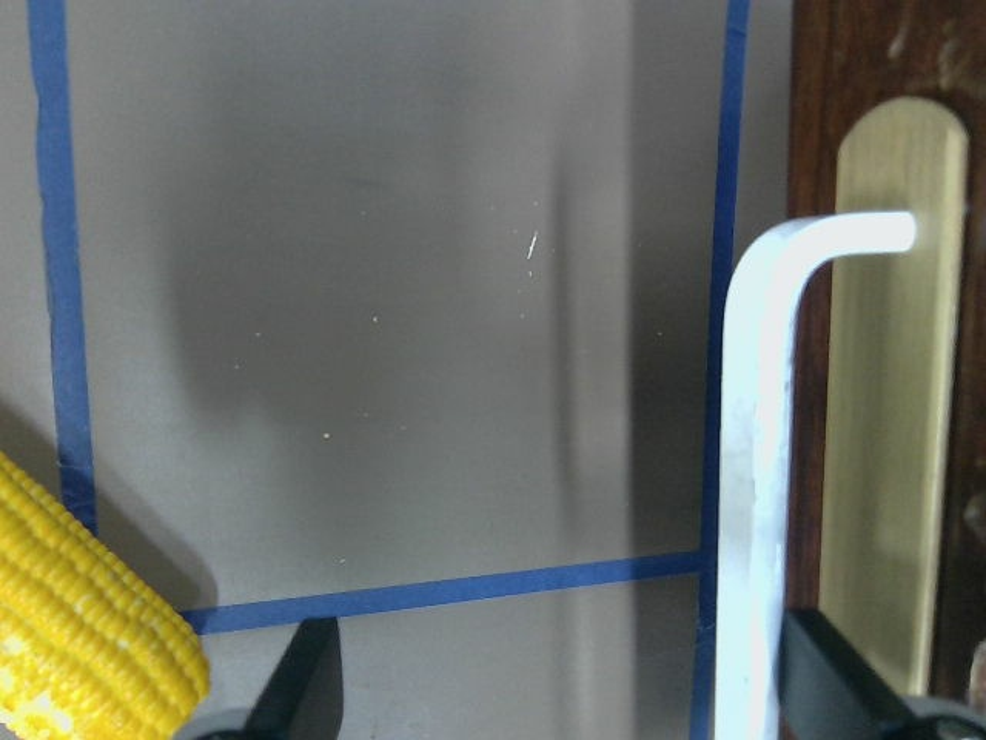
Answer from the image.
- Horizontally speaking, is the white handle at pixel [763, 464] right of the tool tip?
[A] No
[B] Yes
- [B] Yes
